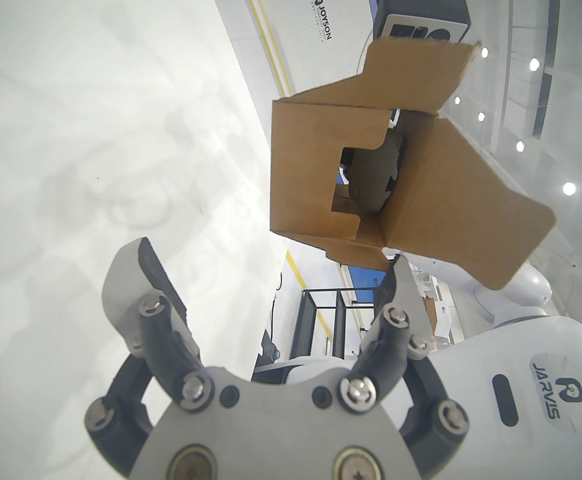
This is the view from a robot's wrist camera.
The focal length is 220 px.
Need the farther of the spot at pixel [305, 64] and the spot at pixel [219, 344] from the camera.
(1) the spot at pixel [219, 344]
(2) the spot at pixel [305, 64]
Answer: (2) the spot at pixel [305, 64]
Distance to the spot at pixel [362, 279] exceeds distance to the spot at pixel [445, 268] by how much?
(1) 135.6 inches
(2) 210.7 inches
Answer: (1) 135.6 inches
What's the camera depth reading for the spot at pixel [202, 310]?
(1) 25.6 inches
(2) 8.6 inches
(3) 17.8 inches
(4) 12.4 inches
Answer: (4) 12.4 inches
What's the camera's distance to the spot at pixel [495, 381]?
(1) 24.2 inches
(2) 11.5 inches
(3) 5.5 inches
(4) 50.8 inches
Answer: (2) 11.5 inches
